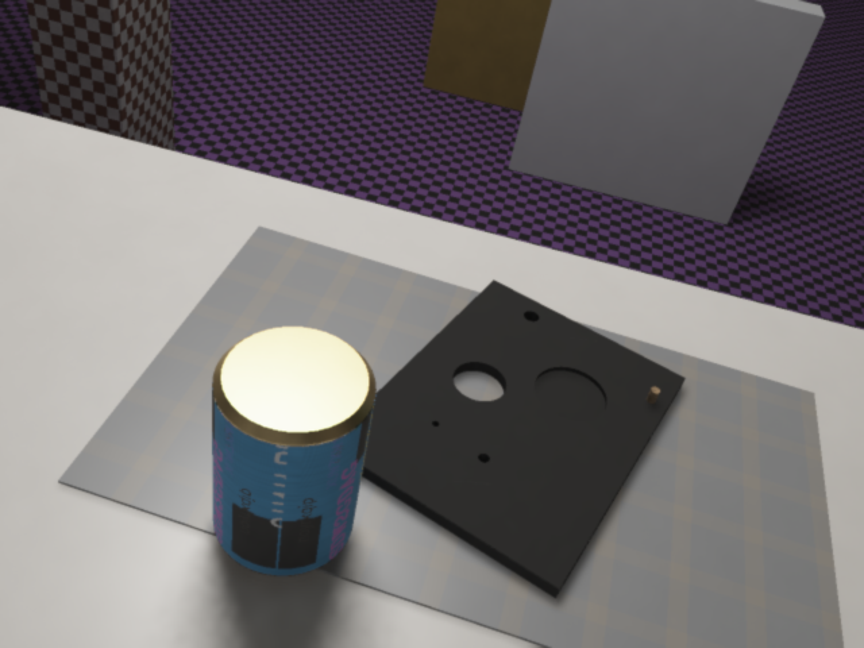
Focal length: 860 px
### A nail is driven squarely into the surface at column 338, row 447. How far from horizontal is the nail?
0 degrees

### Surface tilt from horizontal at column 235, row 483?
90 degrees

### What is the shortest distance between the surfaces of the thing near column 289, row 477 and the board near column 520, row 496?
1.3 centimetres

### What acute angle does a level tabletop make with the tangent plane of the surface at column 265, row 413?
0 degrees

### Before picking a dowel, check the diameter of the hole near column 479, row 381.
3.5 centimetres

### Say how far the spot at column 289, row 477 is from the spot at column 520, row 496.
16.0 centimetres

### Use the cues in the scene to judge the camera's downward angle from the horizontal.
41 degrees

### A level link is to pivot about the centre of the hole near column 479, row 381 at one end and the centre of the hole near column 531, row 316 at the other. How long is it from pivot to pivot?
8.2 centimetres

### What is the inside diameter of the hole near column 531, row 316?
1.1 centimetres

